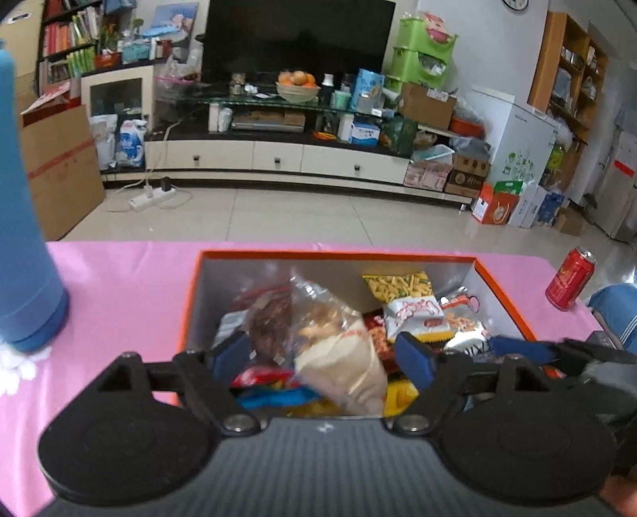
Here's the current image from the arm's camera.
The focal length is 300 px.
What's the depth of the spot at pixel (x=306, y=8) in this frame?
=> It's roughly 113.3 cm from the lens.
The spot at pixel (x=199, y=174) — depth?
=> It's 133.8 cm away.
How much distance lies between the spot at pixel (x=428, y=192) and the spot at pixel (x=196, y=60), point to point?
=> Approximately 155.4 cm.
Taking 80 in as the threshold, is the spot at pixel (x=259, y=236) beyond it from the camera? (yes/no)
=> no
